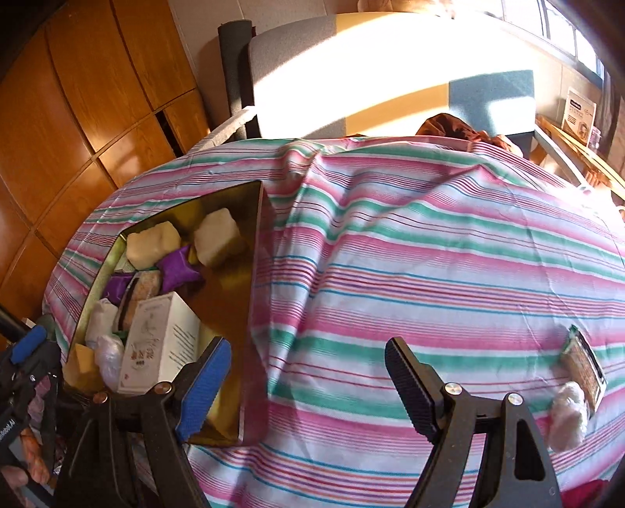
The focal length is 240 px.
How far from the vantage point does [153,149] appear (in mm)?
876

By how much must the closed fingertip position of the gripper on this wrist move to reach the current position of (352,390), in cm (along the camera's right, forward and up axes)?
(3.5, 4.0, -5.5)

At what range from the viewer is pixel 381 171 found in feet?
1.075

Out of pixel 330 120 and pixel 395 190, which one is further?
pixel 330 120

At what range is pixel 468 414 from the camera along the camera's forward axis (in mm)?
54

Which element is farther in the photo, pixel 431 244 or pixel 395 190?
pixel 395 190

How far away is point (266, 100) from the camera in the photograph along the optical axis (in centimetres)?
79.6

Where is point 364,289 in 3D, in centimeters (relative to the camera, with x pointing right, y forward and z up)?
(5.4, 22.2, -1.6)

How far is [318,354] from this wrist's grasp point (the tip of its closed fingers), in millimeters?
70

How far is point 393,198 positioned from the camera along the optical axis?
0.950ft

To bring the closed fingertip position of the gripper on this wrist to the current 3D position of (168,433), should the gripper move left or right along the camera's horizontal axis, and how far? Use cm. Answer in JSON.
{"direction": "left", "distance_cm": 4.1}

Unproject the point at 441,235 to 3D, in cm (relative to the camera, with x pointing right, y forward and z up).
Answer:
(15.6, 24.5, 4.4)

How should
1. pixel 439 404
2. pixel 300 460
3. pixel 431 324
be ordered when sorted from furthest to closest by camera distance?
1. pixel 431 324
2. pixel 300 460
3. pixel 439 404

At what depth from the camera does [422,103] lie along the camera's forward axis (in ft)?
1.986

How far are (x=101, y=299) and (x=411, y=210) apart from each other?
1.467ft

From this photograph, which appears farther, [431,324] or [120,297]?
[120,297]

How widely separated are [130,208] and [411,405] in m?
0.679

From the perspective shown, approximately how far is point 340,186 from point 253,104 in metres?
0.828

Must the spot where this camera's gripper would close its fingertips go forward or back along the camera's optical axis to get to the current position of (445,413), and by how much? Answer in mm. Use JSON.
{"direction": "back", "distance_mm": 67}

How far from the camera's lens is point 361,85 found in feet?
2.114

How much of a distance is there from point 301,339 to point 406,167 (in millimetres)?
294

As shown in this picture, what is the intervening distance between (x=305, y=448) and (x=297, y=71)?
3.406 feet

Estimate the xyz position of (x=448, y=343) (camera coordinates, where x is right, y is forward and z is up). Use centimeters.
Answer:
(12.3, 17.7, -6.1)

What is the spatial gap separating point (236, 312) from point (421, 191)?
0.918 ft

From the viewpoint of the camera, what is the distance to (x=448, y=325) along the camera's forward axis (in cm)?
18.6

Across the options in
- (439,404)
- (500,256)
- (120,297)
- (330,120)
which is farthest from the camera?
(330,120)

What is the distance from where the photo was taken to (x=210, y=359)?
94 mm
